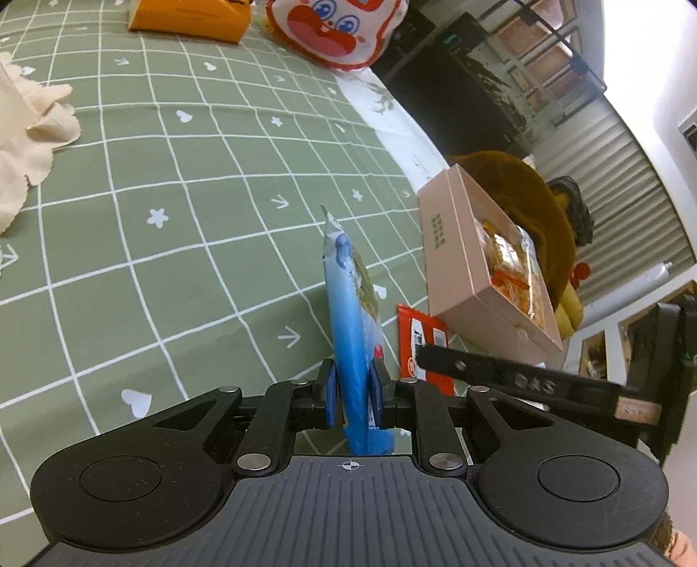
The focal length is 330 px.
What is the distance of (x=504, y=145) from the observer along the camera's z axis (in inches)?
68.00

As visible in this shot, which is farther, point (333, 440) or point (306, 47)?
point (306, 47)

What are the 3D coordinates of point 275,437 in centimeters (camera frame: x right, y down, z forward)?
(-1.7, 3.5, 6.9)

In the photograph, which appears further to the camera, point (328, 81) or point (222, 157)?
point (328, 81)

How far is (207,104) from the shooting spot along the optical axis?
0.786ft

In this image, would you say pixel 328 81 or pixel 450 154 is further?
pixel 450 154

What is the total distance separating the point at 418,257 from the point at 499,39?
2873 millimetres

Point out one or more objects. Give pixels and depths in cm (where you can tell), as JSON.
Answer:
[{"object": "cream cloth", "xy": [26, 131]}, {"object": "brown plush toy", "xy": [531, 196], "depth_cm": 74.7}, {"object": "box", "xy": [453, 244], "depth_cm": 31.3}, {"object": "green checked tablecloth", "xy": [174, 218], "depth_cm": 17.8}, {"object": "blue snack bag", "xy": [348, 314], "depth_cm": 13.5}, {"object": "red packet", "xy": [418, 339]}]

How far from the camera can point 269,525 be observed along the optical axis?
42mm

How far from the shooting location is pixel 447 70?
178.2 centimetres

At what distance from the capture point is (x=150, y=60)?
21.5cm

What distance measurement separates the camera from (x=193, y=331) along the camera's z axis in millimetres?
158

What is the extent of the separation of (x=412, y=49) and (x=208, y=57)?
7.290ft

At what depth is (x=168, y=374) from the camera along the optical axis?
0.139 meters

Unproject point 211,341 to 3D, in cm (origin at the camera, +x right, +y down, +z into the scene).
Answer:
(-7.3, 2.8, 16.3)

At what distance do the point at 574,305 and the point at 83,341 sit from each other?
2.442 m

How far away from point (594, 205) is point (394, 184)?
465.8cm

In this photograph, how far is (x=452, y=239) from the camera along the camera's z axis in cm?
31.8
